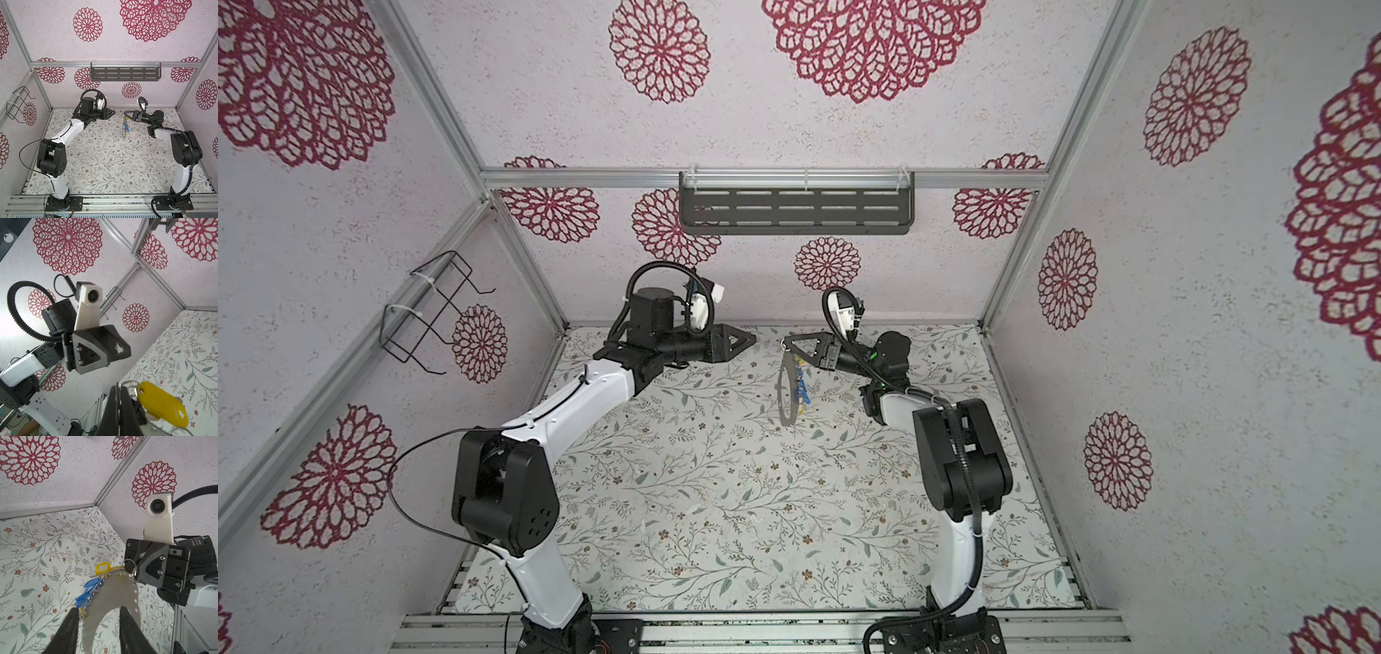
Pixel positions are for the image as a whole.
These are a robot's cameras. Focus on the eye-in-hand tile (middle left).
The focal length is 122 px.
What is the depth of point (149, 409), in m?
0.088
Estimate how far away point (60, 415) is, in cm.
47.6
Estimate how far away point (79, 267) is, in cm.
70.5
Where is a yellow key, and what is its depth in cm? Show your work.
Pixel: (163, 404)
Opposite edges: (136, 390), (188, 420)
Size in pixels = sqrt((188 - 136)**2 + (420 - 390)**2) = 60 px
True size ~ 4.5 cm
Distance = focal length * true size / size in pixels = 122 * 4.5 / 60 = 9.2 cm
